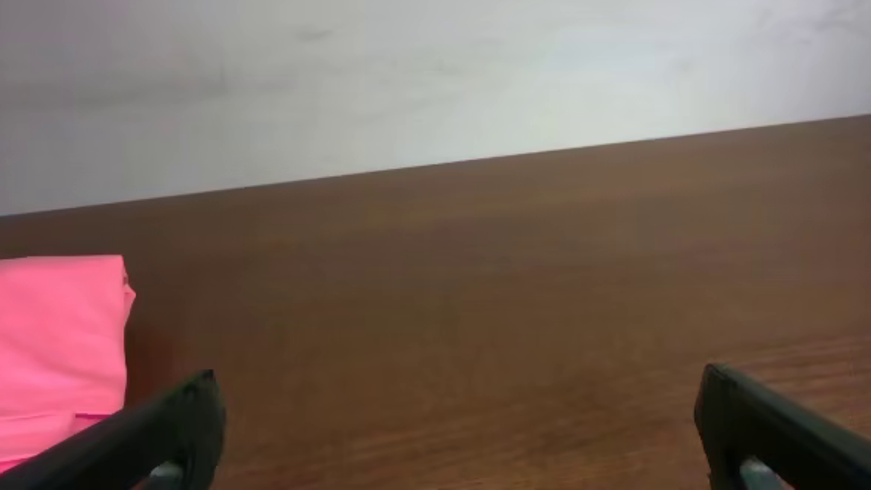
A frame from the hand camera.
<question>What side-to-side motion aligns the claw with the pink cloth at 55,300?</question>
<answer>27.1 centimeters to the left</answer>
<question>At what distance from the camera does the pink cloth at 55,300 appear?</question>
<answer>32.1 centimeters</answer>
